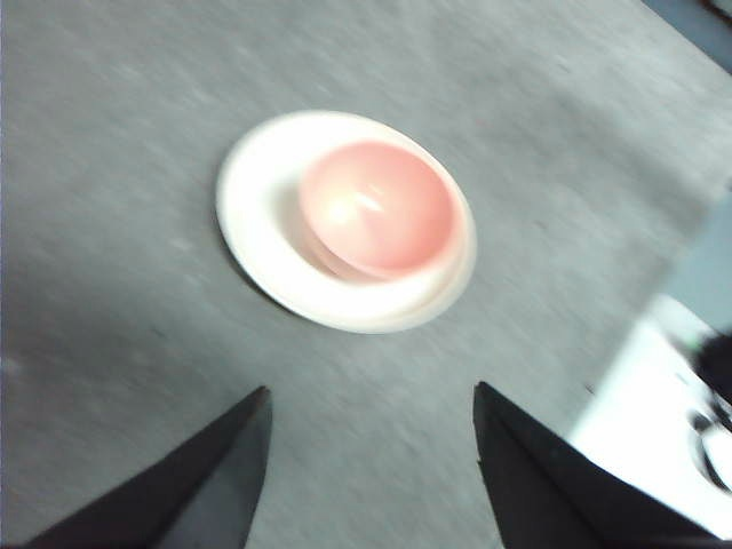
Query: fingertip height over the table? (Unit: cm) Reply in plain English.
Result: The drop is 22.4 cm.
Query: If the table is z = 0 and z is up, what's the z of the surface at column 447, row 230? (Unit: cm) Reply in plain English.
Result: Its height is 4.8 cm.
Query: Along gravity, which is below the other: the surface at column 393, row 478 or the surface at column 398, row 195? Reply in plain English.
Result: The surface at column 393, row 478 is lower.
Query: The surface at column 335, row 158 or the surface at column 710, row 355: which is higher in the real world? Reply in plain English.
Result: It's the surface at column 335, row 158.
